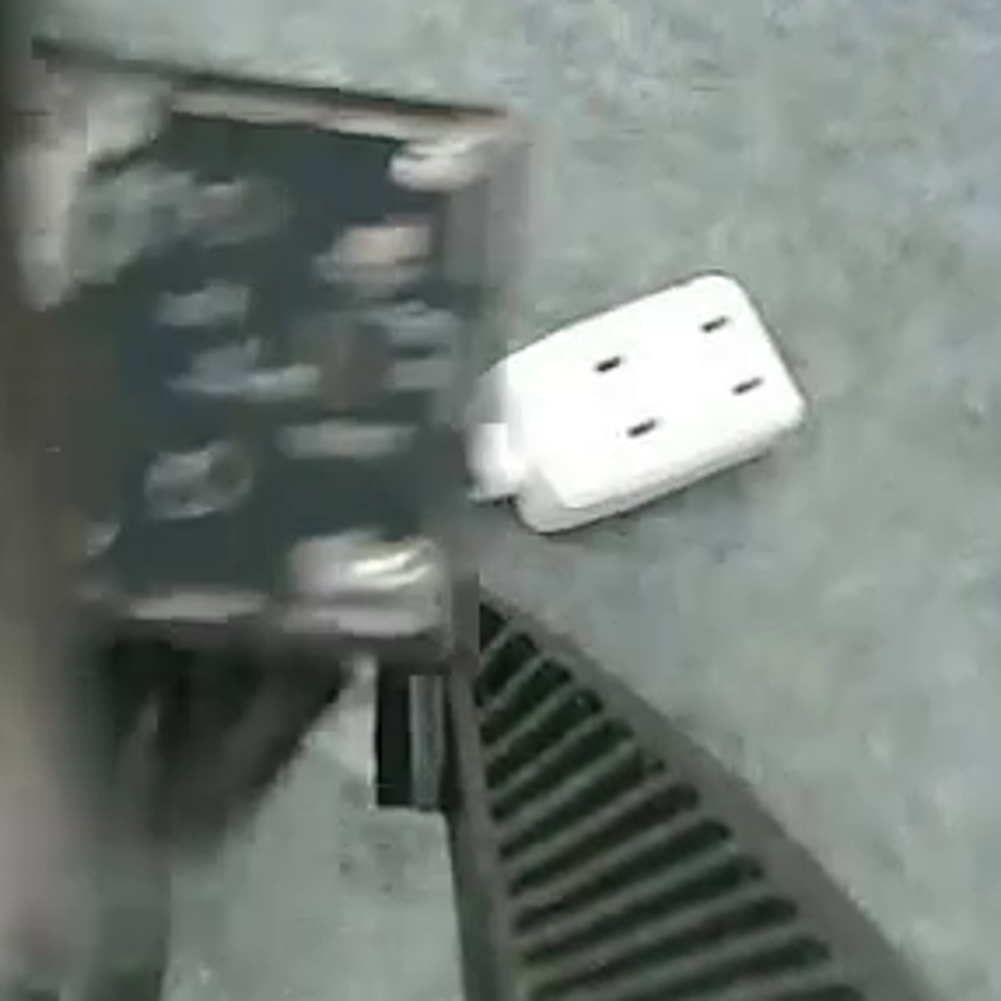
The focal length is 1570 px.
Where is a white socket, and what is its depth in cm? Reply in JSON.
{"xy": [642, 393], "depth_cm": 26.0}
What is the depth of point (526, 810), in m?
0.097
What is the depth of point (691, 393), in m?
0.264
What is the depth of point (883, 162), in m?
0.313
